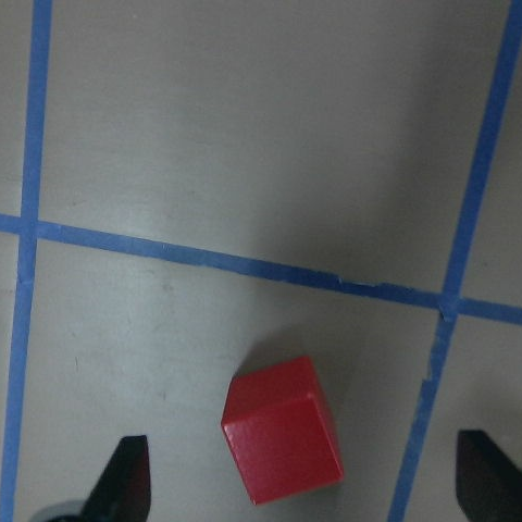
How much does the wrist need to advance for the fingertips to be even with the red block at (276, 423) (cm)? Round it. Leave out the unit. 8
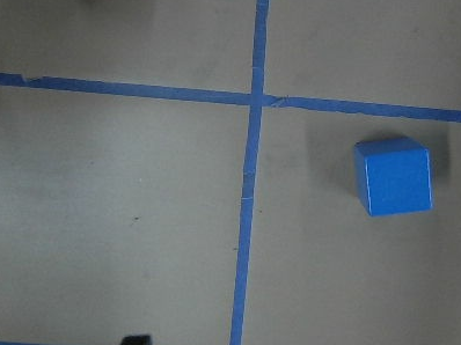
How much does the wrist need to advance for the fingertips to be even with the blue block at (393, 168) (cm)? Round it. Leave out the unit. 25
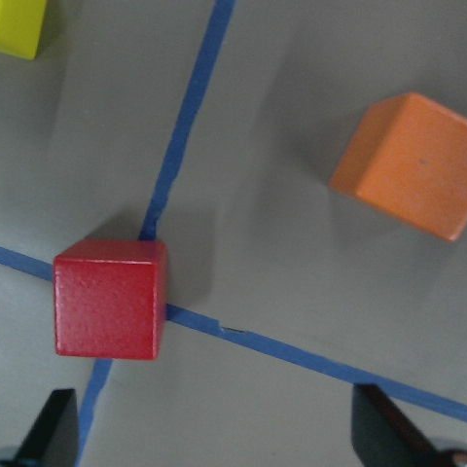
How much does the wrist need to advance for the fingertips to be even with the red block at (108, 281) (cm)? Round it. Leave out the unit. 5
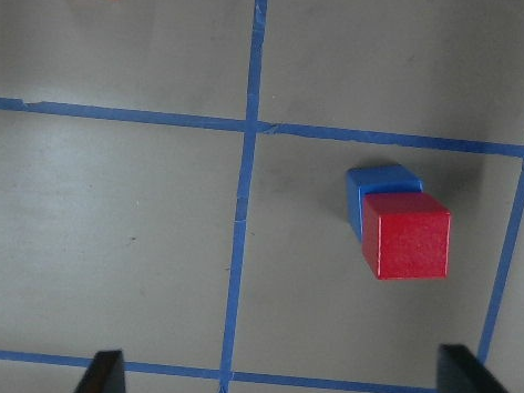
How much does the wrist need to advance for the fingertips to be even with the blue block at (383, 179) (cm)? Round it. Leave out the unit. 25
